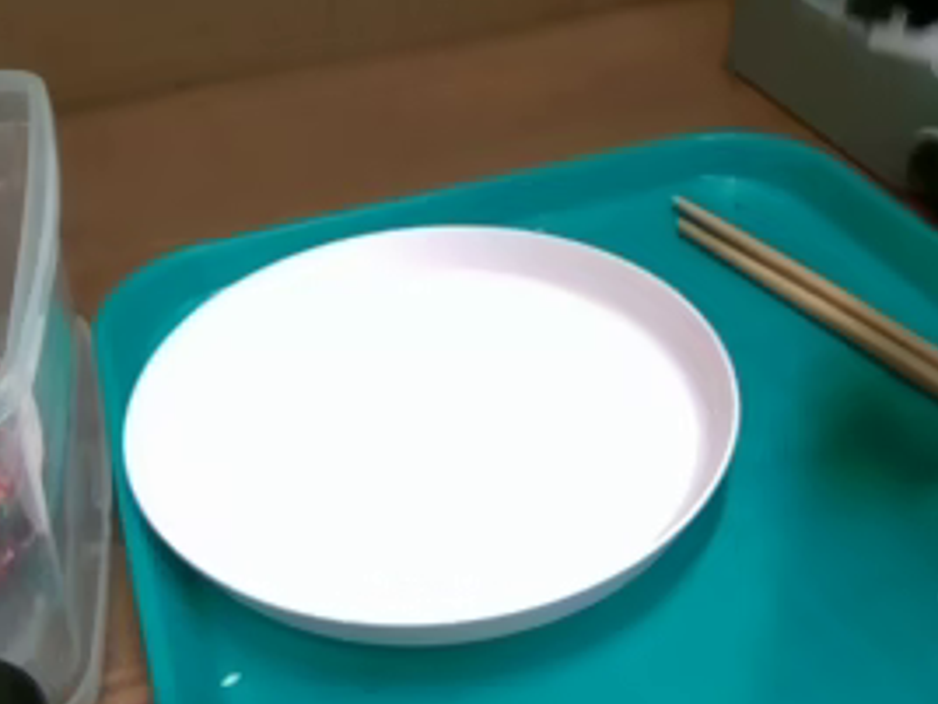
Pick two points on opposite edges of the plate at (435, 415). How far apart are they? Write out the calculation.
Real span ≈ 18.1 cm
Edge pixels: (127, 436), (733, 436)
Apparent span = 733 - 127 = 606 px
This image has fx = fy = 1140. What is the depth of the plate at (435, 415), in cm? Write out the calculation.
Depth = focal length · real span / apparent span = 1140 · 18.1 / 606 = 34.0 cm
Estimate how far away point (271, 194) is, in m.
0.505
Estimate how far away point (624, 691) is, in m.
0.285
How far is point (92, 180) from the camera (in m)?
0.526
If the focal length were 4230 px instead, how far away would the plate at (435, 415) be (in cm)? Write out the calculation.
Depth = focal length · real span / apparent span = 4230 · 18.1 / 606 = 126.3 cm
